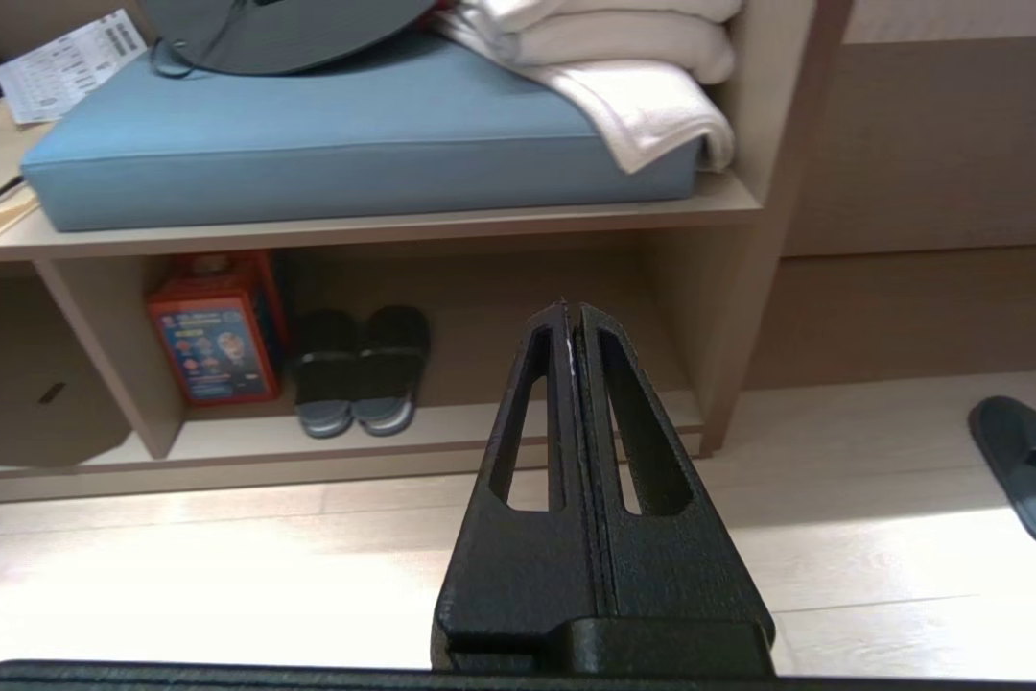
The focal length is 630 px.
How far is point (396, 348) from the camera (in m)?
1.007
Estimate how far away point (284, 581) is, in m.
0.823
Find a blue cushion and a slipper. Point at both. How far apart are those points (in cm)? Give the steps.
Blue cushion: pixel (411, 131), depth ≈ 65.4 cm
Slipper: pixel (1028, 449), depth ≈ 91.7 cm
Gap across the image ≈ 94.9 cm
Depth gap = 91.7 - 65.4 = 26.3 cm
Distance = sqrt(gap across the image^2 + depth gap^2) = sqrt(94.9^2 + 26.3^2) = 98.5 cm
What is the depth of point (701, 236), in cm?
89.0
